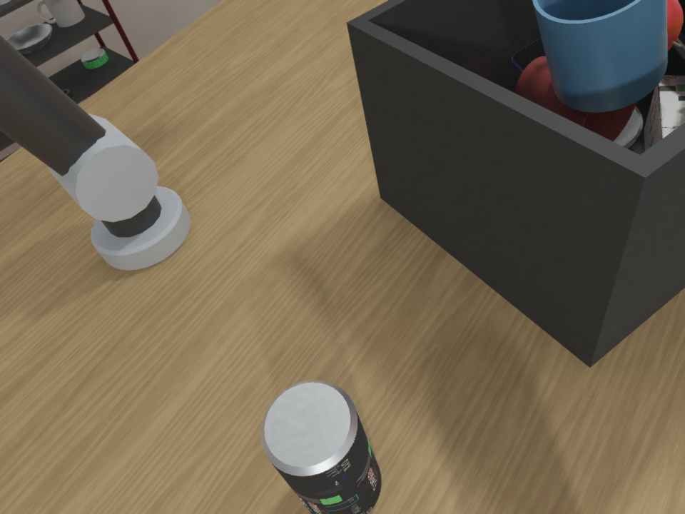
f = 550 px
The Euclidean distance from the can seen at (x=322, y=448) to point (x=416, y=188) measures 30 centimeters.
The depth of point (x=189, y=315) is 60 centimeters.
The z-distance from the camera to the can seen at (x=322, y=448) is 35 centimeters.
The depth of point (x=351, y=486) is 38 centimeters.
